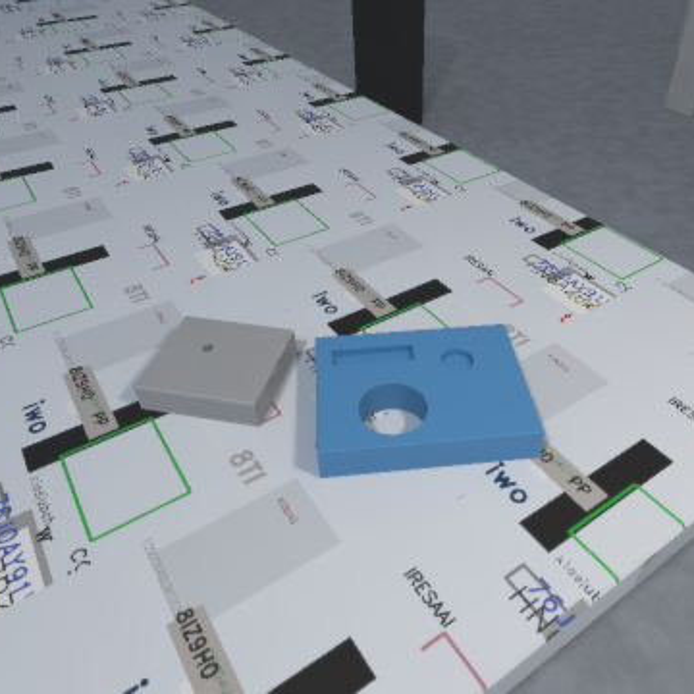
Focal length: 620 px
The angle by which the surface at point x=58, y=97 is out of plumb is 90 degrees.
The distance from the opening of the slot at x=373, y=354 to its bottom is 0.005 meters.
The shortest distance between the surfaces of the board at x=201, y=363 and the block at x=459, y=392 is 0.017 meters.
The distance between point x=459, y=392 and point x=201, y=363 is 0.154 meters.
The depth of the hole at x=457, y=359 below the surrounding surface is 0.005 meters.
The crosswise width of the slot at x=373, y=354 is 0.013 meters.
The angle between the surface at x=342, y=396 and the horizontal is 0 degrees.
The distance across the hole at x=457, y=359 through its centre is 0.019 meters.
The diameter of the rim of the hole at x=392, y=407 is 0.038 meters.
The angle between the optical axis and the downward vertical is 49 degrees.
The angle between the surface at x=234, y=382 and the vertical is 90 degrees.
